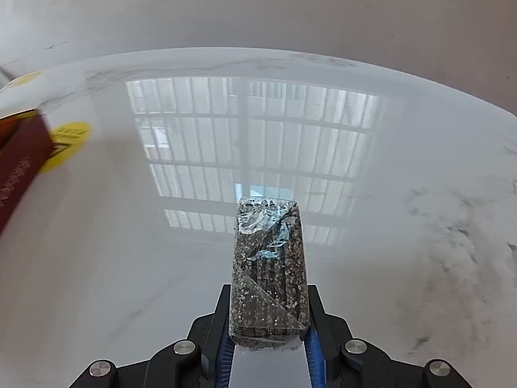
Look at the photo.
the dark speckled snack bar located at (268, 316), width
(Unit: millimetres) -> 26mm
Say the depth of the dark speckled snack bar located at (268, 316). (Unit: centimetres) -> 9.0cm
